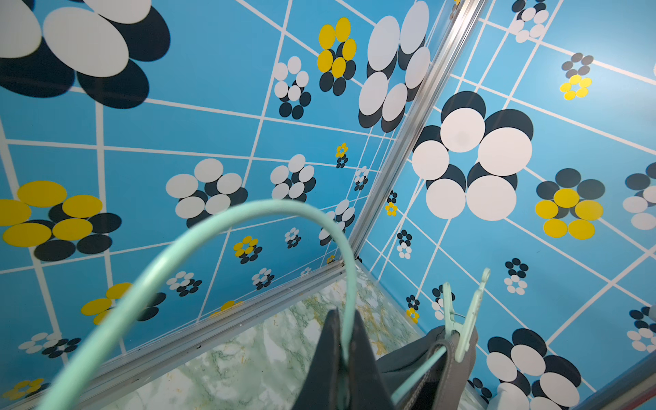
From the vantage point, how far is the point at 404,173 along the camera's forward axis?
61.7cm

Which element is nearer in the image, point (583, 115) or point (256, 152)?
point (256, 152)

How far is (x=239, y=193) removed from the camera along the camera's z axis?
36.6 cm

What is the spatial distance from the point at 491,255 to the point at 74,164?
2.202 feet

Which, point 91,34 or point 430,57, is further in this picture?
point 430,57

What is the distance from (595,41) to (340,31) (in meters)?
0.427

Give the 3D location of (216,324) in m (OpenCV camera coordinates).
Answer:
(-0.242, 0.243, 0.452)

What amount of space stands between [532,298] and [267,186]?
1.828 feet

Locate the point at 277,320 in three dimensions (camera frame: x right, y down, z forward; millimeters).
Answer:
(-128, 249, 477)

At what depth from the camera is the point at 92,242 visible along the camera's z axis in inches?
10.57

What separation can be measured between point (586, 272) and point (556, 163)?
0.622 ft

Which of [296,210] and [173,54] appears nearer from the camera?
[296,210]

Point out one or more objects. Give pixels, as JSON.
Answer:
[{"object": "thin mint-green wire hanger", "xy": [213, 227]}]

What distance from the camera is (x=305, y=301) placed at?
53.5 centimetres

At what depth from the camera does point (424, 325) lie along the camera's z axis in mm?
614

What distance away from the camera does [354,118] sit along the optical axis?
448 millimetres

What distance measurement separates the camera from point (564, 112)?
409 mm

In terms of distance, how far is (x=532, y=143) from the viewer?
44.1 centimetres
